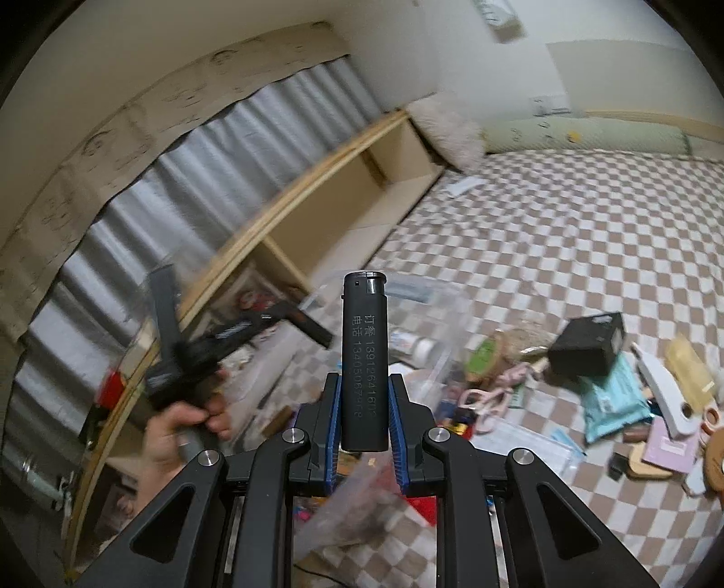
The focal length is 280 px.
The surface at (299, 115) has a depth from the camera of 89.0 centimetres.
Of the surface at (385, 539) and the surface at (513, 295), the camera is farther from the surface at (513, 295).
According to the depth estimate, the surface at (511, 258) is 56.4 centimetres from the camera.
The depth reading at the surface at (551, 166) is 68.1 centimetres.
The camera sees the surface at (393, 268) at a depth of 74.5 centimetres.
